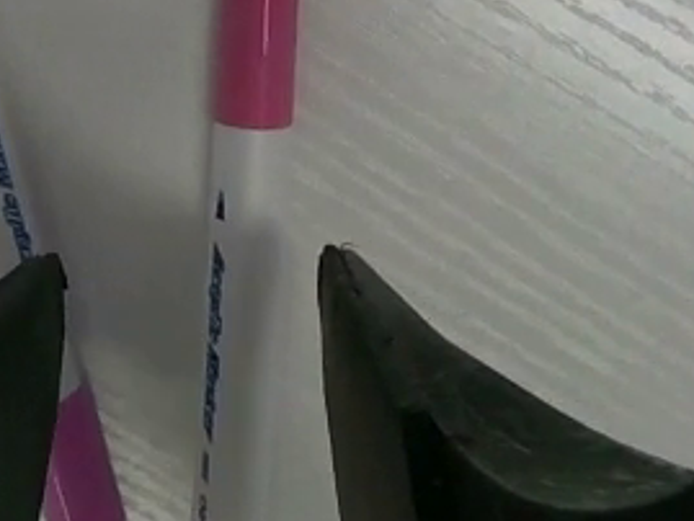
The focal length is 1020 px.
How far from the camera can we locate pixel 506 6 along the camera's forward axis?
0.174 m

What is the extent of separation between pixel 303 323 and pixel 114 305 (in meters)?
0.033

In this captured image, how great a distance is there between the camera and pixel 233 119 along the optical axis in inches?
6.63

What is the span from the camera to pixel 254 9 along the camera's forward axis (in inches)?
6.47

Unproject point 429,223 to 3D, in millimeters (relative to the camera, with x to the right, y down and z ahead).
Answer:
(14, -7, 182)

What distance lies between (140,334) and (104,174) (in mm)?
29

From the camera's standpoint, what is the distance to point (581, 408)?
0.194 metres

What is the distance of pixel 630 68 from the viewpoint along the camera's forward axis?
7.07 inches

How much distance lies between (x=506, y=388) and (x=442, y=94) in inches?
3.46

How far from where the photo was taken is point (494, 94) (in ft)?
0.583

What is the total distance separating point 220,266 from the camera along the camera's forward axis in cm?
17.7

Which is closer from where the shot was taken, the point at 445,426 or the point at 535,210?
the point at 445,426

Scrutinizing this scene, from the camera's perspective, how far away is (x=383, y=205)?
7.08 inches

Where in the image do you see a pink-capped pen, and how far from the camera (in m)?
[233, 161], 0.173 m

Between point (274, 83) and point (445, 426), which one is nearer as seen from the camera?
point (445, 426)

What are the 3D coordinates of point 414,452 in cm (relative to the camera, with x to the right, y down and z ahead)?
(0.5, 1.5, 8.2)
